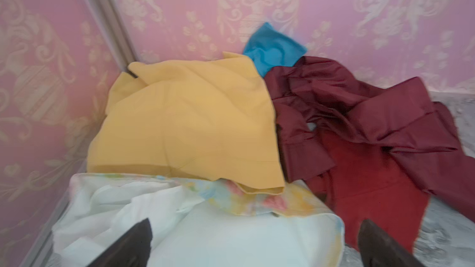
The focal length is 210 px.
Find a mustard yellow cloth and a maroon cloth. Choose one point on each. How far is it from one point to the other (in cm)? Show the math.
Mustard yellow cloth: pixel (189, 127), depth ≈ 32.8 cm
Maroon cloth: pixel (380, 120), depth ≈ 32.5 cm
Difference in the image plane ≈ 29.2 cm
Depth difference = 32.8 − 32.5 = 0.3 cm
Total distance = √(difference in the image plane² + depth difference²) = √(29.2² + 0.3²) = 29.2 cm
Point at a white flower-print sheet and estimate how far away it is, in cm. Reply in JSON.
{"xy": [232, 251], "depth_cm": 27.5}
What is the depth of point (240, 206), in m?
0.275
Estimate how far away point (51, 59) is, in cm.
36.3
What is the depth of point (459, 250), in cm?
32.6
